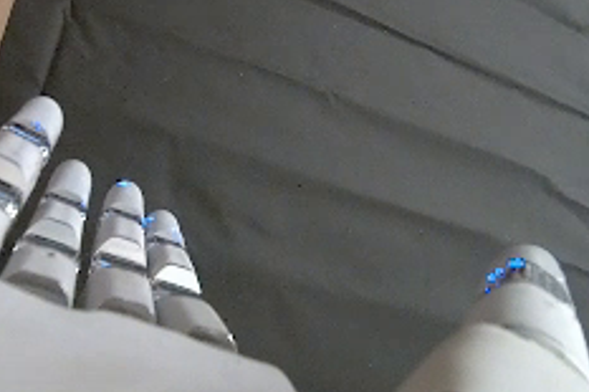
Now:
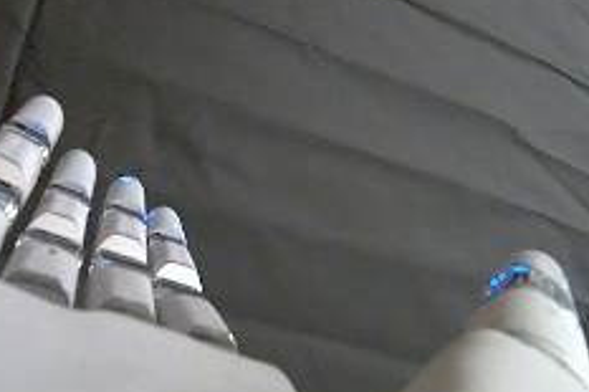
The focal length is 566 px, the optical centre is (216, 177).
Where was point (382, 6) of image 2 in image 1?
[406, 54]
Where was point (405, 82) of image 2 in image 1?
[431, 131]
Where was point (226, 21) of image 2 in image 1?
[245, 72]
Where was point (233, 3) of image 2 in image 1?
[253, 54]
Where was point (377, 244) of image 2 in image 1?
[406, 301]
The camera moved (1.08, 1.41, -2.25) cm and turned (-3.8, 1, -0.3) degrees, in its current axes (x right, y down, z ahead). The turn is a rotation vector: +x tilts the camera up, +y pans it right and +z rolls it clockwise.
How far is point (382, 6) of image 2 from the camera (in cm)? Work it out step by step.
Match in image 1: (406, 54)
Lens distortion: small, but non-square pixels can throw off triangulation
Estimated depth ≈ 64.0 cm
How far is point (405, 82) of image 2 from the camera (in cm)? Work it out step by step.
Match in image 1: (431, 131)
Lens distortion: small, but non-square pixels can throw off triangulation
Estimated depth ≈ 65.1 cm
